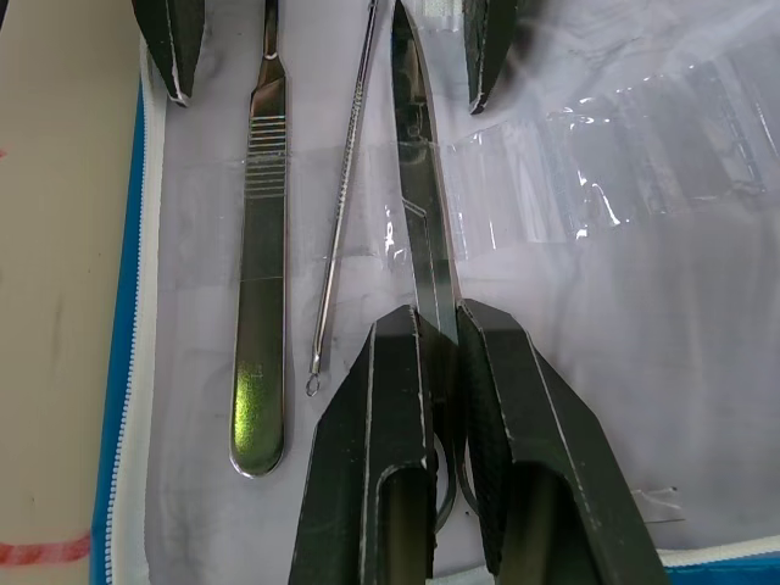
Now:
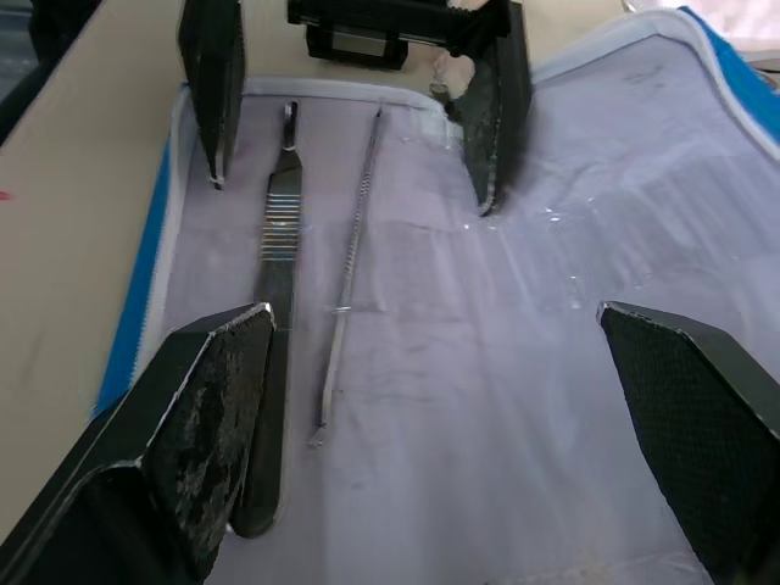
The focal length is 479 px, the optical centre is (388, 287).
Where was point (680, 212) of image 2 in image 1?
[732, 107]
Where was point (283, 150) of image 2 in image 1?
[264, 59]
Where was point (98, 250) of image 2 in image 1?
[86, 204]
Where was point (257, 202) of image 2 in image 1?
[241, 130]
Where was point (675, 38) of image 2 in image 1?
out of view
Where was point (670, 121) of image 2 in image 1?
out of view
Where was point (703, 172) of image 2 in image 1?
[775, 45]
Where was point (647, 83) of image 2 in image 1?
out of view
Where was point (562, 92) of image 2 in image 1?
out of view
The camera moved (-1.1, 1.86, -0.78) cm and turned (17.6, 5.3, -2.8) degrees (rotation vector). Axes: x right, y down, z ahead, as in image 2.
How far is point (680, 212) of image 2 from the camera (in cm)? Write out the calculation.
In image 1: (732, 107)
Lens distortion: small
Corrected for the turn = (732, 107) rotated by (-17.6, -5.3, 2.8) degrees = (656, 281)
Shift in y = 281 - 212 = 69 px
Pixels from centre = 281 - 287 = -6 px
Depth = (focal length * move down - pixels from centre * move ahead) / shift = (479 * 1.86 - (-6) * (-0.78)) / 69 = (890.94 - 4.68) / 69 = 886.26 / 69 = 12.8 cm
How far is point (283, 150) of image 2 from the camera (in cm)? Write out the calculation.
In image 1: (264, 59)
Lens distortion: small
Corrected for the turn = (264, 59) rotated by (-17.6, -5.3, 2.8) degrees = (236, 211)
Shift in y = 211 - 150 = 61 px
Pixels from centre = 211 - 287 = -76 px
Depth = (focal length * move down - pixels from centre * move ahead) / shift = (479 * 1.86 - (-76) * (-0.78)) / 61 = (890.94 - 59.28) / 61 = 831.66 / 61 = 13.6 cm
